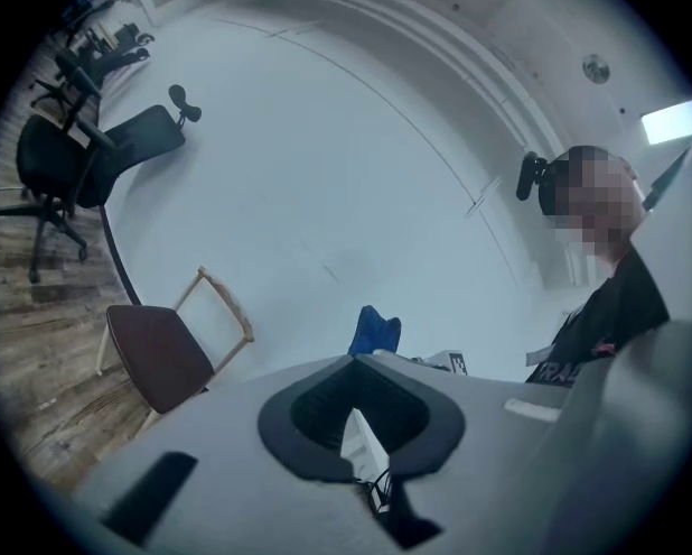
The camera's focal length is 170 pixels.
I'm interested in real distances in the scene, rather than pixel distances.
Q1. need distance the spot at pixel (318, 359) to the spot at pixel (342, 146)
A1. About 46.3 in

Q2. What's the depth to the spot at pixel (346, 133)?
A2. About 32.3 in

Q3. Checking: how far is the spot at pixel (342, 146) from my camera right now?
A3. About 32.2 in

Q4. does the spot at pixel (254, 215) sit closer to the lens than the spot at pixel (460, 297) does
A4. Yes

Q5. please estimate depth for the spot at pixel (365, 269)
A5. About 33.0 in

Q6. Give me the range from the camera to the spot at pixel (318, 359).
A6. About 31.8 in

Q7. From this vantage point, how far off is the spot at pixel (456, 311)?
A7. About 36.1 in

